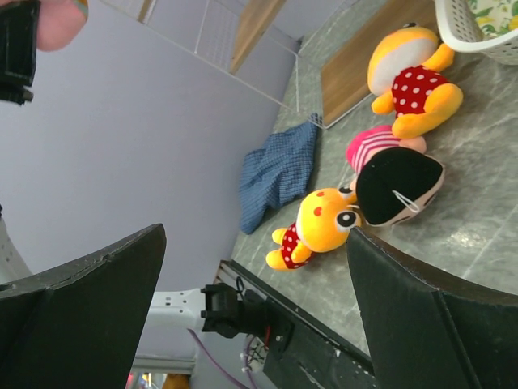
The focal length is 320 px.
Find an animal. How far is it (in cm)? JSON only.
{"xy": [326, 216], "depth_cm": 50.2}
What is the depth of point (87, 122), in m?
0.749
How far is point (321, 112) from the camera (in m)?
0.743
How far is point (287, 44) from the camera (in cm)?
99.1
